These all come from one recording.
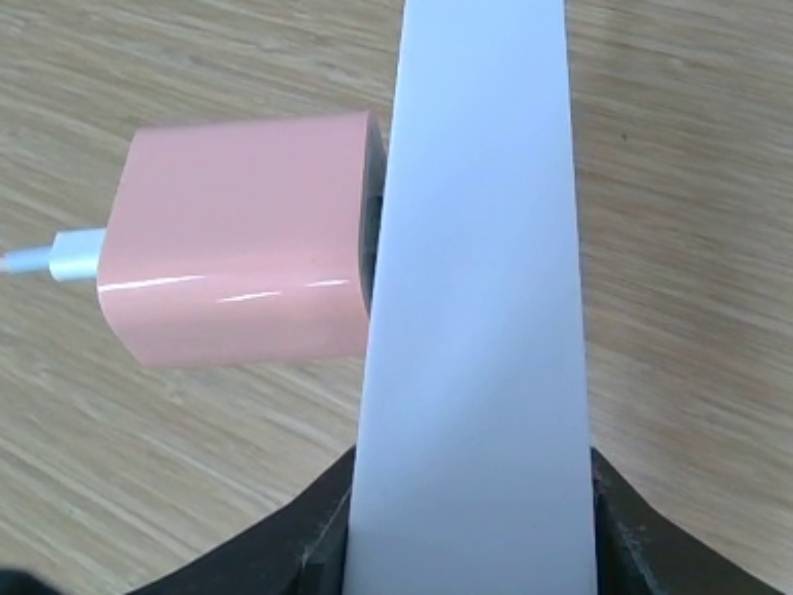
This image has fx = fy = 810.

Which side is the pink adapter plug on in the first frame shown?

left

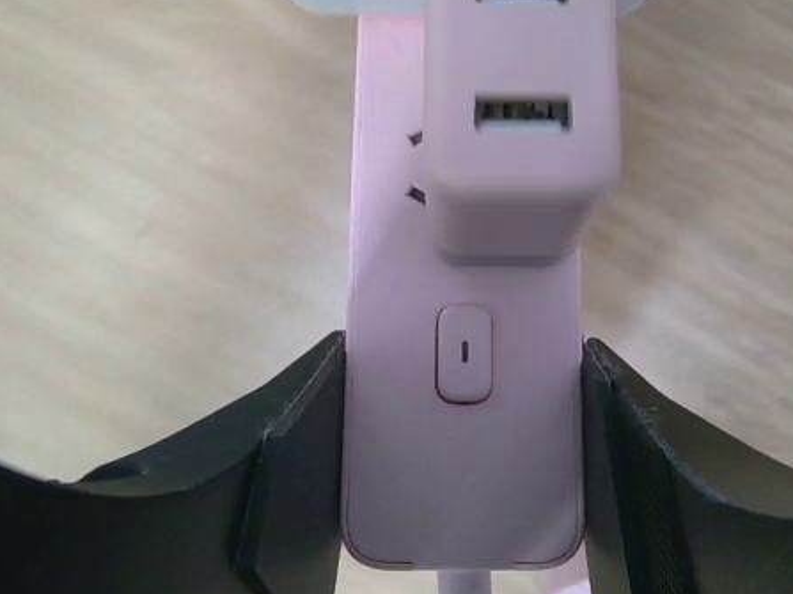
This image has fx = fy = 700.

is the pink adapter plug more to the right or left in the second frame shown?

right

